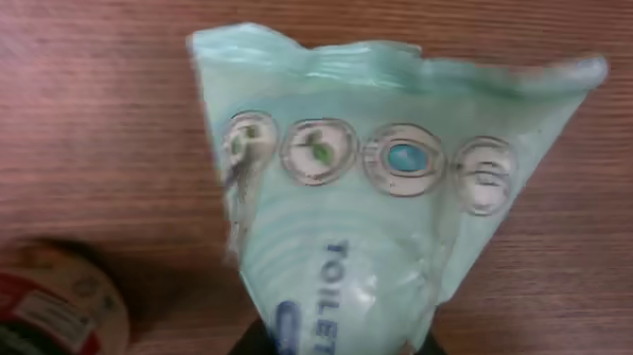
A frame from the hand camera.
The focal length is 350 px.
1. The pale green packet @ (387, 228) on the left side of the tool? (yes/no)
no
2. Tell me how far into the scene the pale green packet @ (387, 228) sits, measured from the camera.
approximately 8.5 centimeters
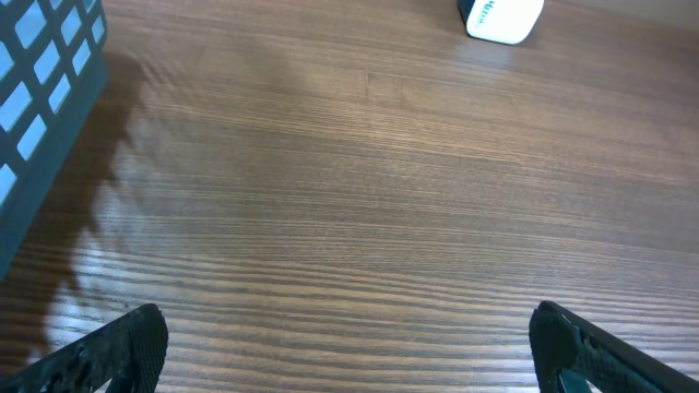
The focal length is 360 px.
3. The blue basket @ (51, 28) on the left side of the tool? (yes/no)
yes
4. Tell me how far into the scene the blue basket @ (51, 28) sits, measured from the camera.
approximately 19.4 centimeters
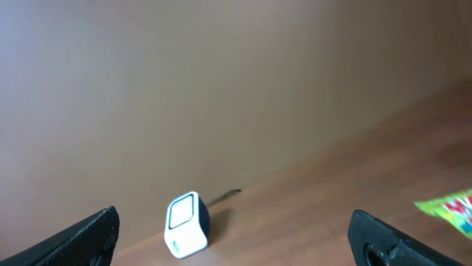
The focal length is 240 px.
5. The pale green packet @ (450, 207) on the left side of the tool? (yes/no)
no
6. Tell me how far into the scene the pale green packet @ (450, 207) sits, measured from the camera.
approximately 26.6 centimeters
